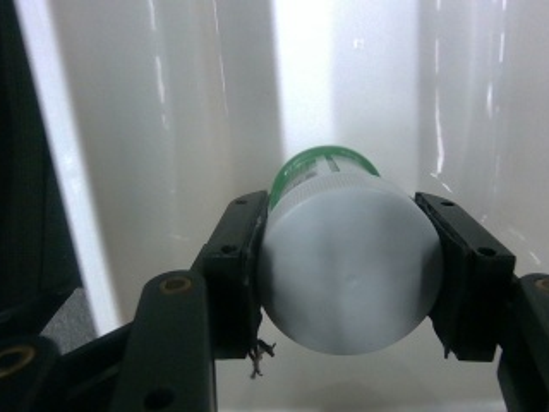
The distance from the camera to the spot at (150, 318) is 0.064 m.
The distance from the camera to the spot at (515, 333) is 0.067 m.
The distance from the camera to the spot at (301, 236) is 0.078 m.
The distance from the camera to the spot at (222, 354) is 0.080 m.
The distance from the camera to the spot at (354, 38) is 0.193 m.
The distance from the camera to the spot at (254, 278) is 0.083 m.
